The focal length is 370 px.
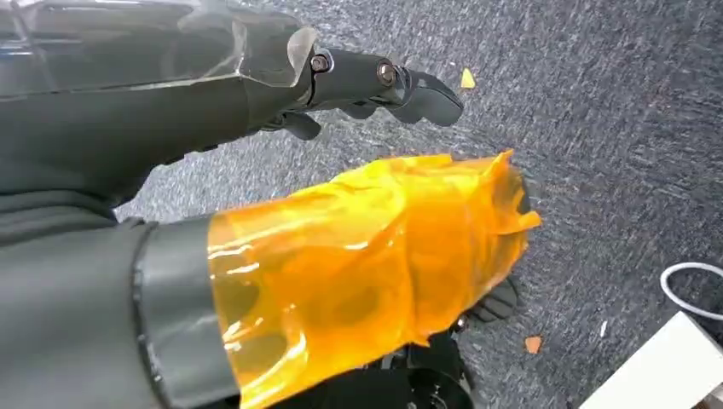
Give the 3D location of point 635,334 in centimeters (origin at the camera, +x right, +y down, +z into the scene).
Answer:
(46.1, 21.4, 61.4)

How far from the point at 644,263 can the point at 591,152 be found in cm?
20.1

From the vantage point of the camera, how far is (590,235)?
63.5 centimetres

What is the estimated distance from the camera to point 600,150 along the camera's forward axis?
0.62 m

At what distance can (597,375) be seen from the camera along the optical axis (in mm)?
642

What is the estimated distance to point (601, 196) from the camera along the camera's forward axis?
0.62 meters

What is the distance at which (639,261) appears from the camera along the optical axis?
0.60 m

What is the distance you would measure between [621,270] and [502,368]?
11.06 inches

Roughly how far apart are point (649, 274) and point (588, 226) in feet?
0.38

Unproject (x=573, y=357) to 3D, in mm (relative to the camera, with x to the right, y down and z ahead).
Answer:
(381, 270, 657)

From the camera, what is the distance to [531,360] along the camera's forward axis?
689 millimetres

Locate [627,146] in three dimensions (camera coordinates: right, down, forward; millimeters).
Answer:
(437, -99, 600)

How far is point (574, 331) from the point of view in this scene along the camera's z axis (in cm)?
65.5

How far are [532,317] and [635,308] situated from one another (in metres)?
0.16

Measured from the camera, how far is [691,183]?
0.56 meters

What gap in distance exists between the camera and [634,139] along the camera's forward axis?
595mm
